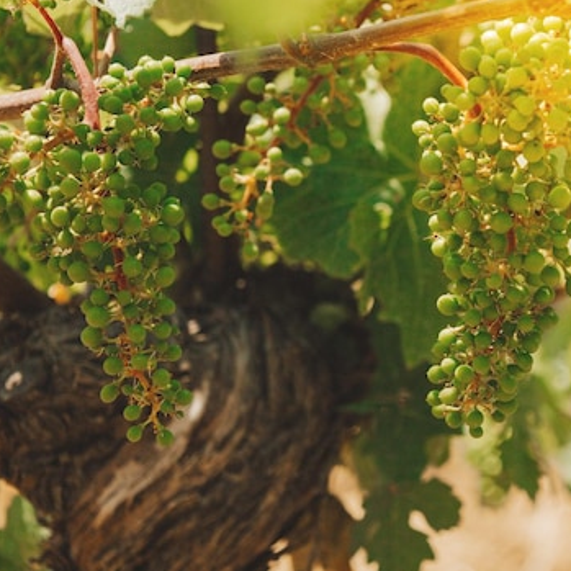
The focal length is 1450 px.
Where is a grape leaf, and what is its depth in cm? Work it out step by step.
Position in the image: (406, 229)
Opposite edges: (406, 66), (409, 364)
Size in the image = √((409 − 406)² + (364 − 66)²) = 298 px
Physical size ≈ 12.7 cm
Distance from the camera = focal length × physical size / size in the image = 1450 × 12.7 / 298 = 61.8 cm
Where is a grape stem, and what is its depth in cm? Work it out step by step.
Position in the image: (429, 59)
Opposite edges: (377, 48), (467, 79)
Size in the image = √((467 − 377)² + (79 − 48)²) = 95 px
Physical size ≈ 3.2 cm
Distance from the camera = focal length × physical size / size in the image = 1450 × 3.2 / 95 = 48.8 cm
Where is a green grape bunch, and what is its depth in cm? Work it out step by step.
Position in the image: (282, 143)
Opposite edges: (216, 231), (352, 58)
Size in the image = √((352 − 216)² + (231 − 58)²) = 220 px
Physical size ≈ 8.3 cm
Distance from the camera = focal length × physical size / size in the image = 1450 × 8.3 / 220 = 54.7 cm
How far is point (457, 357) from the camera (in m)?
0.465
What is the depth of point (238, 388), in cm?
61.6
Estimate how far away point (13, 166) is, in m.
0.465
